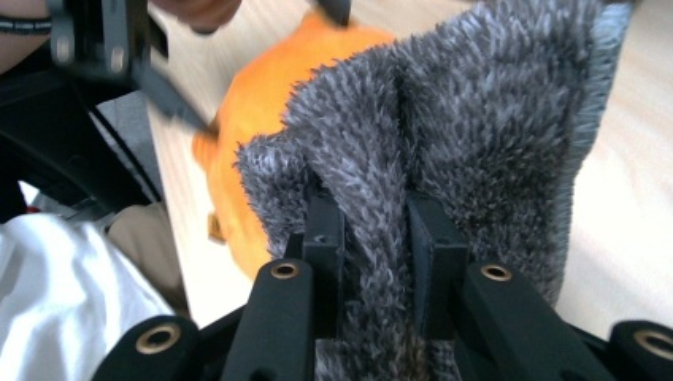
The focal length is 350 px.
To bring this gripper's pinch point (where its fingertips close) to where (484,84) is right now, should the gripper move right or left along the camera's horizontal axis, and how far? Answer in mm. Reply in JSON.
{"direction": "right", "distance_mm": 25}

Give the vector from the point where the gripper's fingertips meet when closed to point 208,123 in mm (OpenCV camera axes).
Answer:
(-64, -36, 37)

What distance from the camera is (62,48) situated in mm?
141

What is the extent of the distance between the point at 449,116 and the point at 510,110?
0.01 metres

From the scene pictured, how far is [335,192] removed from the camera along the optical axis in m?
0.08

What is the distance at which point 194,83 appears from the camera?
326 millimetres

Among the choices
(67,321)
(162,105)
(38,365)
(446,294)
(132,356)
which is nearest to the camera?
(132,356)

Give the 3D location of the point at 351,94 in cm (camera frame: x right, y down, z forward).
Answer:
(0.4, -2.2, 8.1)

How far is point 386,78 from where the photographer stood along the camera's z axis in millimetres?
82

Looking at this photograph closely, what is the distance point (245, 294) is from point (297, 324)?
6.29 inches

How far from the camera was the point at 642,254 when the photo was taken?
159mm

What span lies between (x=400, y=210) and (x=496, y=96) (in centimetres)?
3.4

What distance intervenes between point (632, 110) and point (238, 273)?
9.82 inches

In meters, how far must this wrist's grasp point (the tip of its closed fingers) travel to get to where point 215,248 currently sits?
0.14

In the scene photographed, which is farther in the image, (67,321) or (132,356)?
(67,321)

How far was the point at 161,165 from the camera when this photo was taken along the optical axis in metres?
0.28

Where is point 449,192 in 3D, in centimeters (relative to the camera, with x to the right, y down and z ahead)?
(2.9, 0.1, 8.8)

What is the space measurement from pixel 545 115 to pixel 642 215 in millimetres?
140

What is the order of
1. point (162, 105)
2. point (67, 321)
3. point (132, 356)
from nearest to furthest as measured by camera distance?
1. point (132, 356)
2. point (162, 105)
3. point (67, 321)

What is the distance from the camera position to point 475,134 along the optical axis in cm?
8.1

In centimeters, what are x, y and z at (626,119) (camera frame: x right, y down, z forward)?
(16.5, -4.0, 19.5)

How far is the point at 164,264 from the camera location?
32.5cm

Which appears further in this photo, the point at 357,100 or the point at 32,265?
the point at 32,265

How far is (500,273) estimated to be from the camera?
67 millimetres

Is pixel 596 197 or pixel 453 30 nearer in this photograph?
pixel 453 30

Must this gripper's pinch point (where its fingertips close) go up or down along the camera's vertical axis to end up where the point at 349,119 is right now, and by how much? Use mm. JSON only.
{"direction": "up", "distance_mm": 23}

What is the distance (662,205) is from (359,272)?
0.18 m
